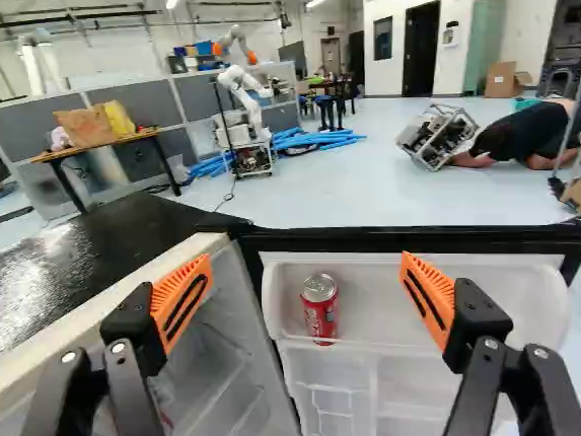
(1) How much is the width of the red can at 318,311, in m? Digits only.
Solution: 0.045
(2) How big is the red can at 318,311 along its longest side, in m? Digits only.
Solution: 0.098
